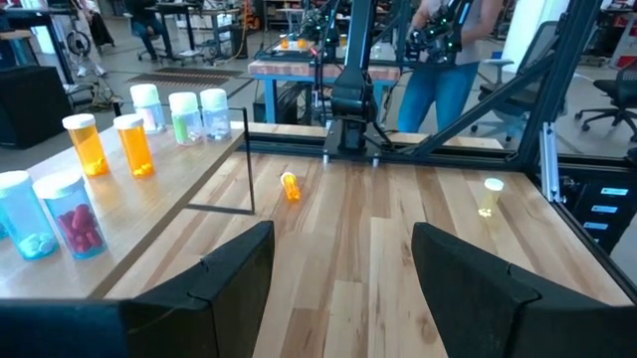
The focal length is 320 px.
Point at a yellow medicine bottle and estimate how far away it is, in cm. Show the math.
Position in the image: (78, 123)
Endpoints: (76, 115), (94, 175)
Size in pixels = √((94 - 76)² + (175 - 115)²) = 63 px
True size ≈ 6.4 cm
Depth = focal length × true size / size in pixels = 320 × 6.4 / 63 = 32.5 cm
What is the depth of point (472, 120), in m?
0.64
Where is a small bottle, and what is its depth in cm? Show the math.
Position in the image: (213, 95)
Endpoints: (212, 88), (219, 140)
Size in pixels = √((219 - 212)² + (140 - 88)²) = 52 px
True size ≈ 6.7 cm
Depth = focal length × true size / size in pixels = 320 × 6.7 / 52 = 41.2 cm
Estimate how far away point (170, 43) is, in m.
5.04
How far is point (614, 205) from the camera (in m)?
0.66
